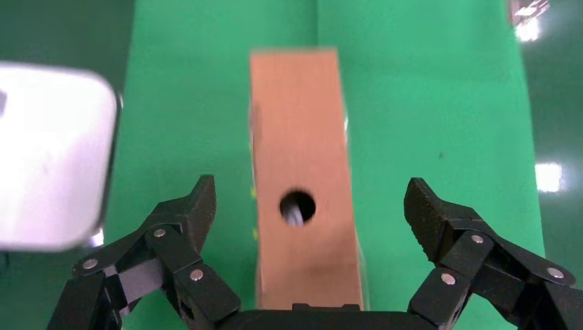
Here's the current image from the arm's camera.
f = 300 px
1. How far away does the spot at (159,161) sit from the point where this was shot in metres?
0.395 meters
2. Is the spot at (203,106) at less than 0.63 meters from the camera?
yes
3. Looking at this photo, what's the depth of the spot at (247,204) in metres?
0.386 meters
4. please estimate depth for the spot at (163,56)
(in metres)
0.415 meters
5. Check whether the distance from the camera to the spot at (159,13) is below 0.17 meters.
no
